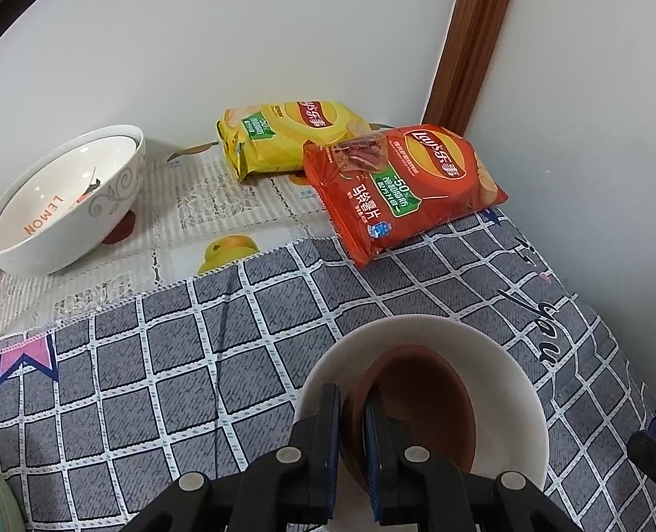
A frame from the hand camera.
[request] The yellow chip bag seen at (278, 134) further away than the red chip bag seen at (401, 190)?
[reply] yes
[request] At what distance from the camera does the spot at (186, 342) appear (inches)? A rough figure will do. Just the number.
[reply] 7
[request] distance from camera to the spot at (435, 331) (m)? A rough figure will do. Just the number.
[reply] 0.15
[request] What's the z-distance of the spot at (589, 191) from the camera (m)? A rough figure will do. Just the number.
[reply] 0.30
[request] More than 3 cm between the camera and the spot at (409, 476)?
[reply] yes
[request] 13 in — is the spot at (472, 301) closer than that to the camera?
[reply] yes
